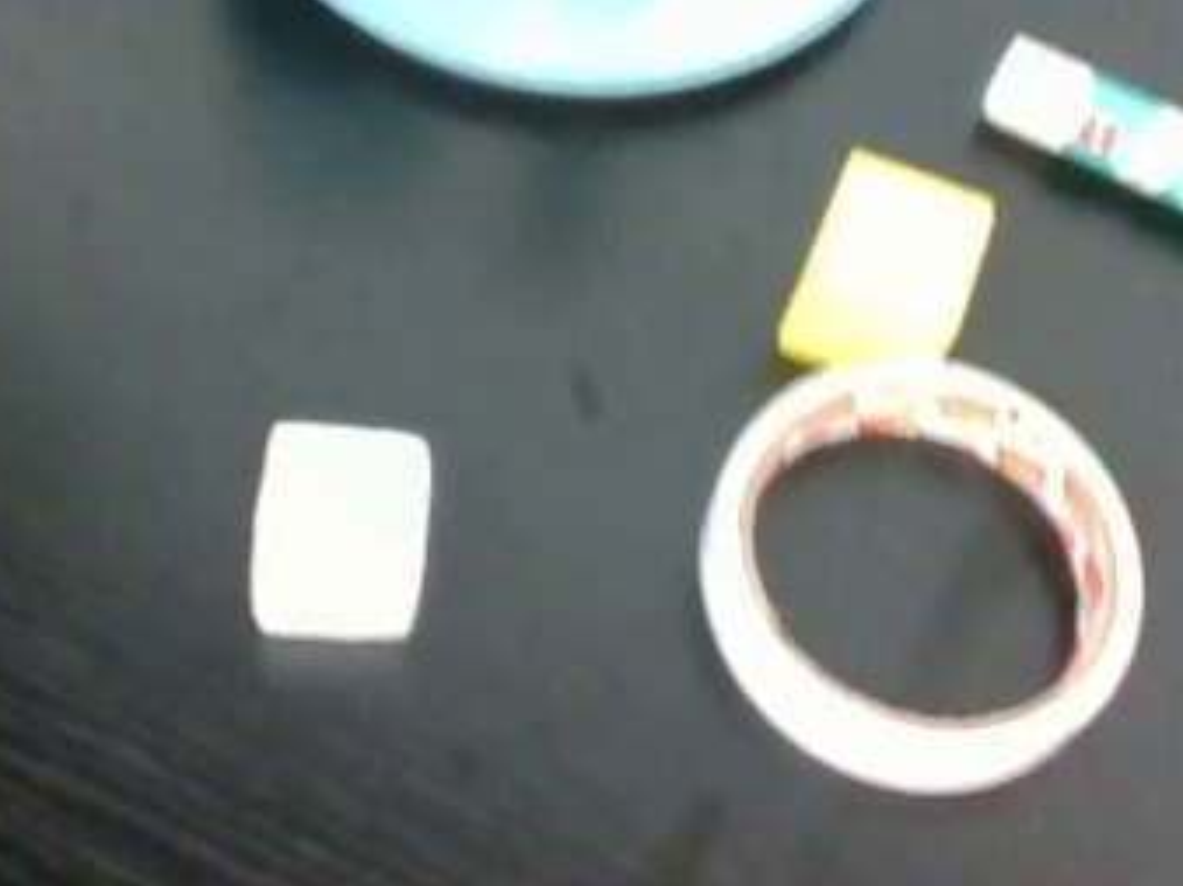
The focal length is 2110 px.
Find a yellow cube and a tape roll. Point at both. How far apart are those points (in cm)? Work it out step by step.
Yellow cube: at (894, 264), depth: about 47.9 cm
Tape roll: at (939, 404), depth: about 48.5 cm
Difference in the image plane: about 3.4 cm
Depth difference = 48.5 - 47.9 = 0.6 cm
Distance = sqrt(difference in the image plane^2 + depth difference^2) = sqrt(3.4^2 + 0.6^2) = 3.5 cm
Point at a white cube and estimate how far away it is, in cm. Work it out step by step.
Location: (341, 520)
Edges: (332, 638), (348, 428)
Apparent span = sqrt((348 - 332)^2 + (638 - 428)^2) = 211 px
Real span: about 4.4 cm
Depth = focal length * real span / apparent span = 2110 * 4.4 / 211 = 44.0 cm
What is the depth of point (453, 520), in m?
0.469
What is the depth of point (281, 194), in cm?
51.3
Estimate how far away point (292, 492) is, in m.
0.445
